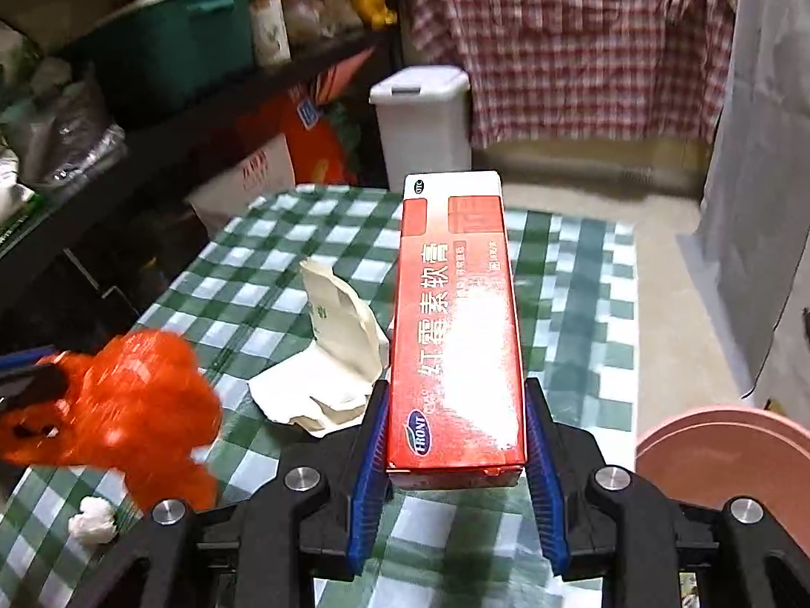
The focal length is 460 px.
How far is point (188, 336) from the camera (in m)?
0.378
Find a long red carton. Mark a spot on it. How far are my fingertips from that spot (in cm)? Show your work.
Where the fingertips would meet: pixel (460, 409), depth ≈ 12.9 cm
Long red carton: pixel (454, 428), depth ≈ 10.5 cm
Forward = object depth − fingertip depth = 10.5 − 12.9 = -2.4 cm
Right of the fingertips ≈ -0.2 cm
Down from the fingertips ≈ -0.2 cm
Total distance = √(forward² + right² + down²) = √((-2.4)² + (-0.2)² + (-0.2)²) = 2.4 cm
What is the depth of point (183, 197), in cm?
56.2
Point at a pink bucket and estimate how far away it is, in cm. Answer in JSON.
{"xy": [709, 455], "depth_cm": 34.2}
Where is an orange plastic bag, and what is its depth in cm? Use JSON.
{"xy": [137, 405], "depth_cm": 13.8}
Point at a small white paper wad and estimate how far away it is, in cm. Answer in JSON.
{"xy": [318, 388], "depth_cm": 30.9}
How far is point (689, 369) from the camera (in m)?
0.707
